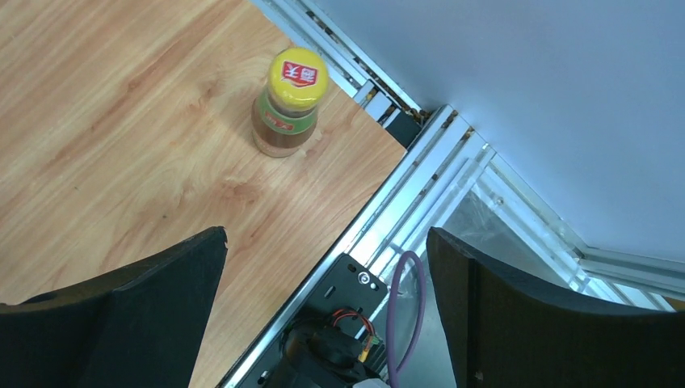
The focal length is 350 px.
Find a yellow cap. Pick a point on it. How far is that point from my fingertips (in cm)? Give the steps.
Where the fingertips would meet: pixel (325, 238), depth ≈ 14.9 cm
Yellow cap: pixel (298, 72), depth ≈ 18.4 cm
Forward = object depth − fingertip depth = 18.4 − 14.9 = 3.5 cm
Right of the fingertips ≈ -1.6 cm
Down from the fingertips ≈ -8.3 cm
Straight-line distance = √(forward² + right² + down²) = √(3.5² + (-1.6)² + (-8.3)²) = 9.1 cm
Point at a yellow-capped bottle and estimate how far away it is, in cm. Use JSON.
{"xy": [283, 107], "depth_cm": 19.3}
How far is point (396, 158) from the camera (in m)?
0.403
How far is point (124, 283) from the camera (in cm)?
8.6
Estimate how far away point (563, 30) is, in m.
0.251
